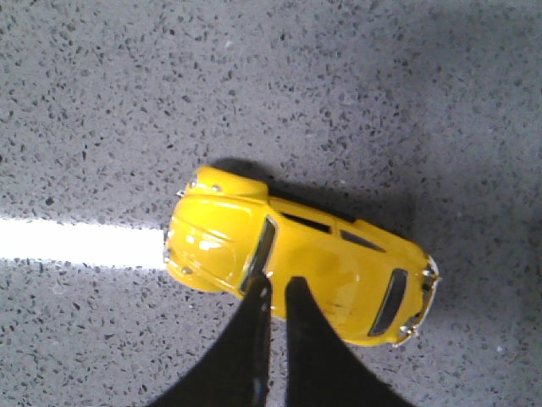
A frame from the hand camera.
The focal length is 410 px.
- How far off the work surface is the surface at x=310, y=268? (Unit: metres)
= 0.037
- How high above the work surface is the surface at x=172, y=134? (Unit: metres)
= 0.000
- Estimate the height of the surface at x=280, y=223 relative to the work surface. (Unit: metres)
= 0.032
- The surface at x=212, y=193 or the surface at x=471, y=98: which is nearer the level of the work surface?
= surface at x=471, y=98
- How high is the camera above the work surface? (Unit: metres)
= 0.179
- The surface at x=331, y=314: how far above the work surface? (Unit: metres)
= 0.037
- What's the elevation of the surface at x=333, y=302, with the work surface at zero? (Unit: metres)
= 0.038
